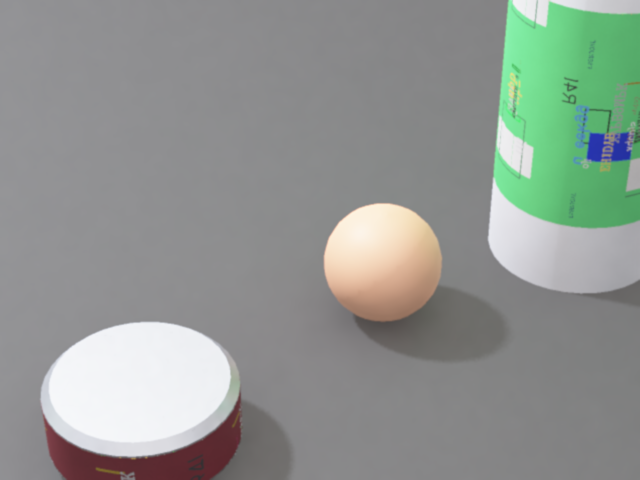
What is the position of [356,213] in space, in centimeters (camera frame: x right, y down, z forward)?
(1.7, -1.3, 66.6)

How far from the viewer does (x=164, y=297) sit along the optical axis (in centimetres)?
69.9

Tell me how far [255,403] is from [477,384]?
0.338 feet

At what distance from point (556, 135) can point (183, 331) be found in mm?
197

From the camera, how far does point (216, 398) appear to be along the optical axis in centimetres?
58.6

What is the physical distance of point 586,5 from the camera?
61.2 centimetres

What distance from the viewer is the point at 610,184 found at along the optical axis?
0.664m

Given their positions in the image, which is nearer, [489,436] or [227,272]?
[489,436]

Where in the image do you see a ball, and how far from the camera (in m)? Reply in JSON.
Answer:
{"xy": [383, 262], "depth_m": 0.647}

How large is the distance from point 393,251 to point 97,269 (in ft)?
0.541

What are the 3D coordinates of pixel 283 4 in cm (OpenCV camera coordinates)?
(-2.5, -16.3, 96.6)

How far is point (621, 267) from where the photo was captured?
697mm

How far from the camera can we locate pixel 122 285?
70.7 centimetres

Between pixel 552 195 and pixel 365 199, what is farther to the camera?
pixel 365 199

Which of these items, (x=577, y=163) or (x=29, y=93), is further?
(x=29, y=93)

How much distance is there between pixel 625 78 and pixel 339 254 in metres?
0.154

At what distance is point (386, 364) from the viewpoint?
657 millimetres

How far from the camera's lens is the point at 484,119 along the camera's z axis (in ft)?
2.755
